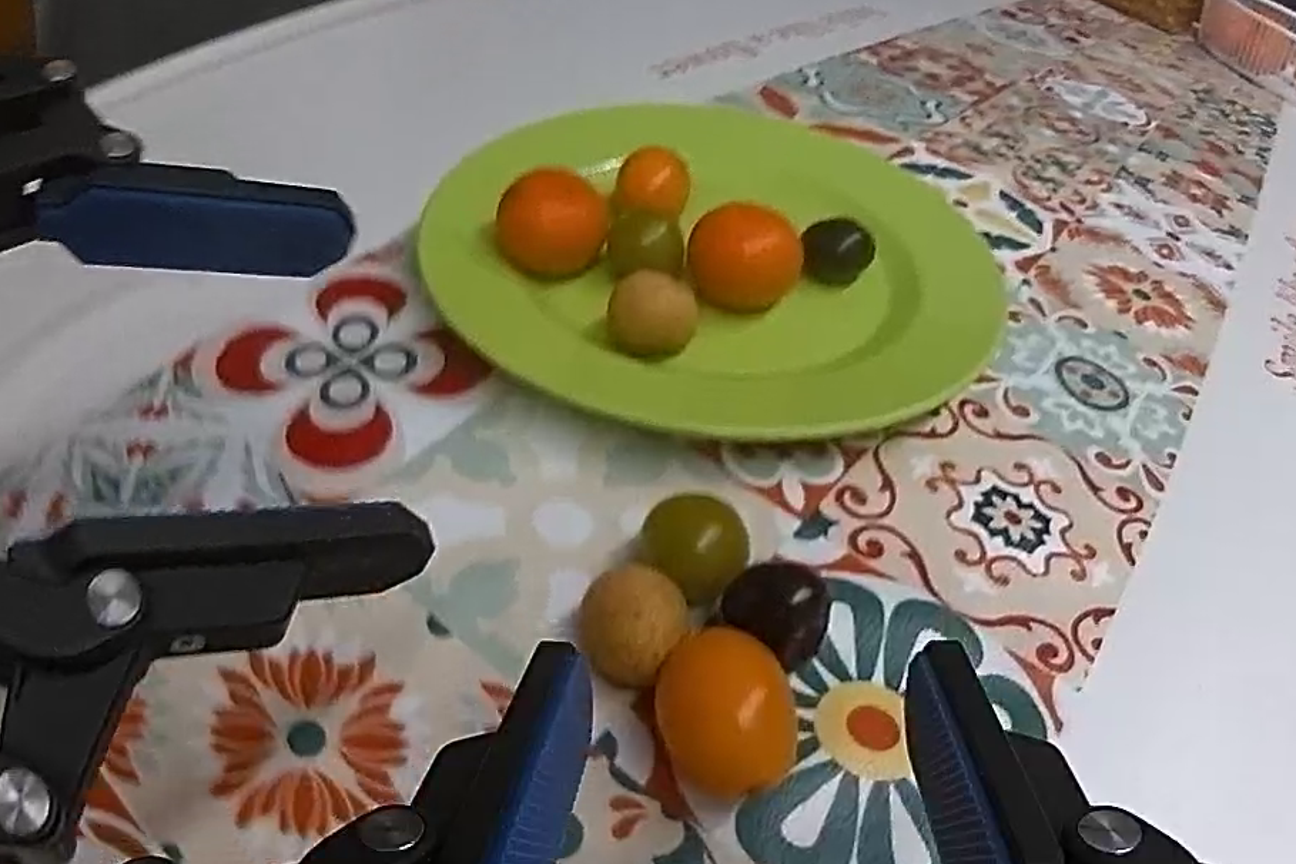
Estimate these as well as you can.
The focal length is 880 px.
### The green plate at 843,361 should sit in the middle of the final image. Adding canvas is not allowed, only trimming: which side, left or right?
Left.

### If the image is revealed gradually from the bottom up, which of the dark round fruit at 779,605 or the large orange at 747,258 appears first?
The dark round fruit.

